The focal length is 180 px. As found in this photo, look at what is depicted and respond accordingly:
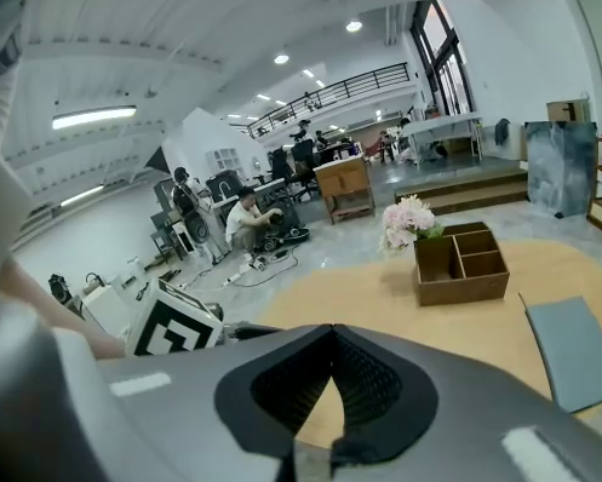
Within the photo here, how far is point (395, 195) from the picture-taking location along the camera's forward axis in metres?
1.949

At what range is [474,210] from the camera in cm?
123.8

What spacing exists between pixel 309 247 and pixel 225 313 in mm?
1025

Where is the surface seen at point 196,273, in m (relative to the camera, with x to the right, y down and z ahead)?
(-1.597, 0.487, 2.677)

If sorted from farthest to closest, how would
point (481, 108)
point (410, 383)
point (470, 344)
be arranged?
point (481, 108)
point (470, 344)
point (410, 383)

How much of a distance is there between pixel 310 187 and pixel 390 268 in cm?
283.1

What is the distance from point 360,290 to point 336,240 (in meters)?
1.422

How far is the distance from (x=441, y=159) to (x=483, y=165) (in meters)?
1.030

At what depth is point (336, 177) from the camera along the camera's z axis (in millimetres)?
2013

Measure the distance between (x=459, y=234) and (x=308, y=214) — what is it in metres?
2.456

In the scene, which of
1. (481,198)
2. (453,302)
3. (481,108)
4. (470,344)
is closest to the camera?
(470,344)

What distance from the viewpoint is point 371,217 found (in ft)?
6.791

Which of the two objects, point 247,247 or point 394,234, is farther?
point 247,247

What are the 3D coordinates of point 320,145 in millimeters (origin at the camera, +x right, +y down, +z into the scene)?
(320, -1770, 3155)

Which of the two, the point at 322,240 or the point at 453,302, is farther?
the point at 322,240

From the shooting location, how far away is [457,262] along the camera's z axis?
0.309m

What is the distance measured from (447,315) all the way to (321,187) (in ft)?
6.640

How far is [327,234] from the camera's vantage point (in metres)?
2.106

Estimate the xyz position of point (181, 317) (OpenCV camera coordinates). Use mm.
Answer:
(-109, 68, 148)

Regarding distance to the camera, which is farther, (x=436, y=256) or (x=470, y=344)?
(x=436, y=256)

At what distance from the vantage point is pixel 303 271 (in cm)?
157.2

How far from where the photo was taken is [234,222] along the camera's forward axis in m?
2.198

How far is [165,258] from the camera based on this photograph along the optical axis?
452.9cm
